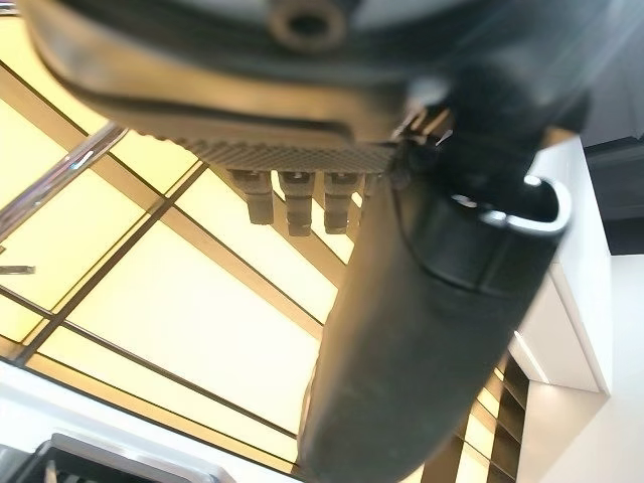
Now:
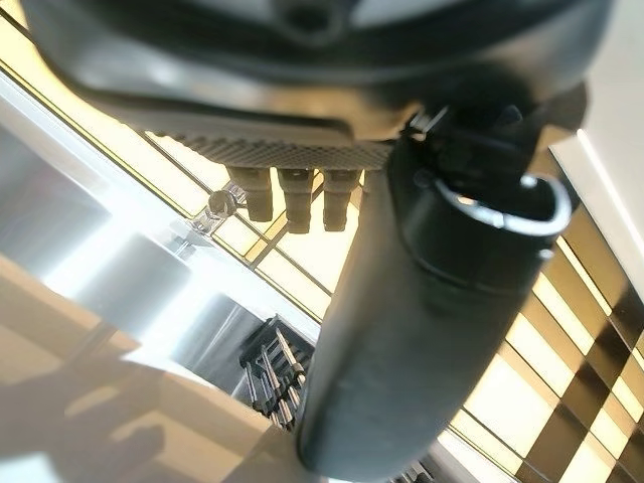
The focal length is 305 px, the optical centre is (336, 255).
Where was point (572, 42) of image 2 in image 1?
on the gripper
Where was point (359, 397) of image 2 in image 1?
moved
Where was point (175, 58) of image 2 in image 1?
on the gripper
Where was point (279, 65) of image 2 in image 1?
on the gripper
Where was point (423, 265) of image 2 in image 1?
on the gripper
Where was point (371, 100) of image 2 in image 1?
on the gripper
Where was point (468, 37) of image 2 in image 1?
on the gripper
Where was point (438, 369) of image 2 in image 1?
on the gripper
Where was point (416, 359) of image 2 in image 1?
on the gripper
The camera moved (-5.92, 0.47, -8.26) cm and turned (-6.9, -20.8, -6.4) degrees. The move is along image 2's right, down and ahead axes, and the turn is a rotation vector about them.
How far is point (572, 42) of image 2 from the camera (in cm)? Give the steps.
Match in image 1: it moves with the camera, so can't triangulate
Estimated depth: about 4.4 cm
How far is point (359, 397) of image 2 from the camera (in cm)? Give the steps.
Match in image 1: it moved, so can't triangulate
Estimated depth: about 7.7 cm
